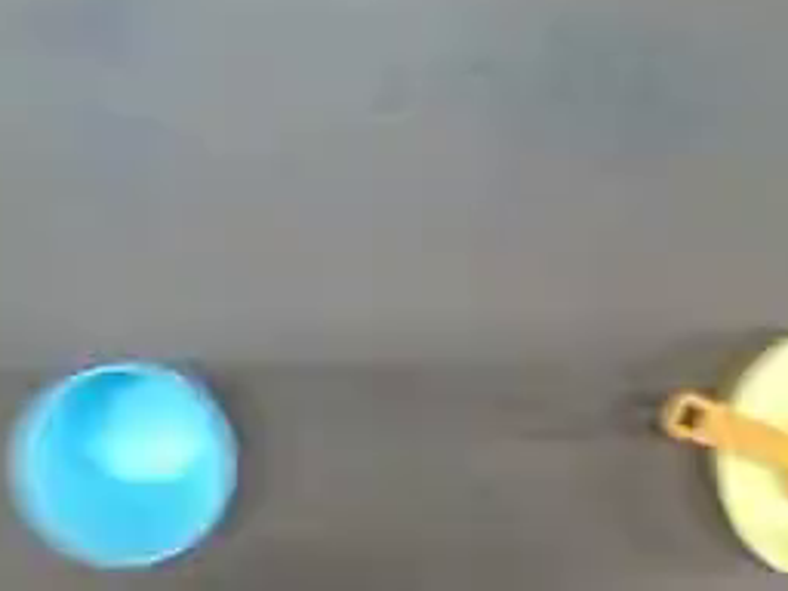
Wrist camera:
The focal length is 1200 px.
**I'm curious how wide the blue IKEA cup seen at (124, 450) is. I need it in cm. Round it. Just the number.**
8

